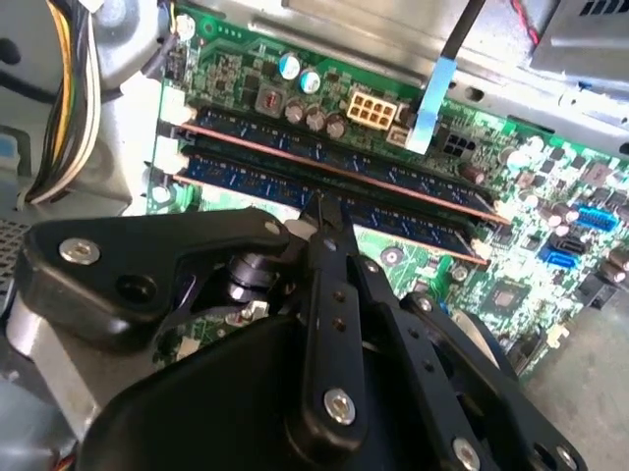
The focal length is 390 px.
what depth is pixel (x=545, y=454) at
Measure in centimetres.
Pixel (x=545, y=454) is at a depth of 7.7 centimetres.
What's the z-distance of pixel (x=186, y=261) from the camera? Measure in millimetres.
The distance between the lens and pixel (x=186, y=261) is 85 millimetres.
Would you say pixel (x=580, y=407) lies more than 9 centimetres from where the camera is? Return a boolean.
true
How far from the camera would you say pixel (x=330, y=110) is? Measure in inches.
The depth of pixel (x=330, y=110) is 6.4 inches.
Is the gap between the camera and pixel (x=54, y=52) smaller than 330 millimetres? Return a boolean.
true
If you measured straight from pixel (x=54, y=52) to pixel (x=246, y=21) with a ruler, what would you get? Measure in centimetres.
The segment joining pixel (x=54, y=52) and pixel (x=246, y=21) has a length of 8.2 centimetres.
